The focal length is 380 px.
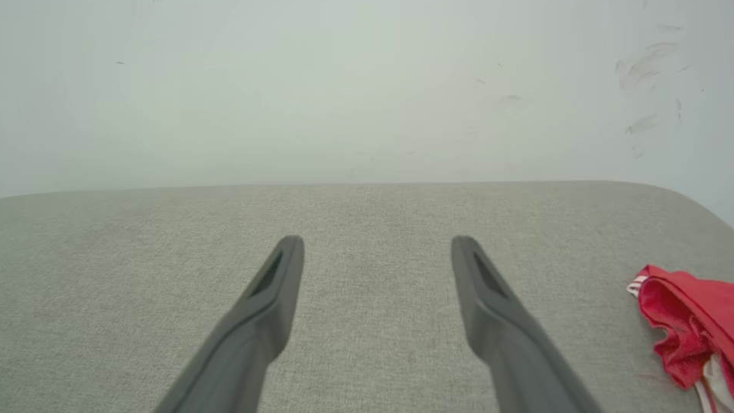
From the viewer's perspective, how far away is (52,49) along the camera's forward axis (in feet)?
2.114

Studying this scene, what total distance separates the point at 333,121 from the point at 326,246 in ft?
1.082

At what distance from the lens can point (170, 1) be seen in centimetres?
58.7

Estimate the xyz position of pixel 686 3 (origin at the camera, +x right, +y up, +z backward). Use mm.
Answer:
(442, 282, -501)

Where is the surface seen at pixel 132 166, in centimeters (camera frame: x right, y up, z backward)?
(-45.8, 7.9, -73.5)

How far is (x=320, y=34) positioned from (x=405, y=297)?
0.453 meters

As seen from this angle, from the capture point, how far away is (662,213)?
39.8 cm

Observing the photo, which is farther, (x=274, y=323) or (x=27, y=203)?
(x=27, y=203)

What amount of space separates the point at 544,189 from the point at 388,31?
0.325 m

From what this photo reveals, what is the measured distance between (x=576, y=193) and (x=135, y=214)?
0.545 metres

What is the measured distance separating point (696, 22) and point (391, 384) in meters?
0.644

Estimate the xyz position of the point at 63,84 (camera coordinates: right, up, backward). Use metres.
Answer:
(-0.547, 0.220, -0.673)

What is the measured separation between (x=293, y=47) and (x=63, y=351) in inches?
19.56

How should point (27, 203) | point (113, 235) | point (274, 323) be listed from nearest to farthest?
1. point (274, 323)
2. point (113, 235)
3. point (27, 203)

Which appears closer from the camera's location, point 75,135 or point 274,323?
point 274,323

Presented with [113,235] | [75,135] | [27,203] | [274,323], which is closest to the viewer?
[274,323]

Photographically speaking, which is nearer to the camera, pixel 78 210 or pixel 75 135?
pixel 78 210

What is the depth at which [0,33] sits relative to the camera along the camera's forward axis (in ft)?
2.106

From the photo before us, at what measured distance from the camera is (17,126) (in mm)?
727

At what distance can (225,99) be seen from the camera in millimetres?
650

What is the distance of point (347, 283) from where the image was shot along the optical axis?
321 mm

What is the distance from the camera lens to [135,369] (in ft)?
0.853

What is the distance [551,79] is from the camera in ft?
1.868
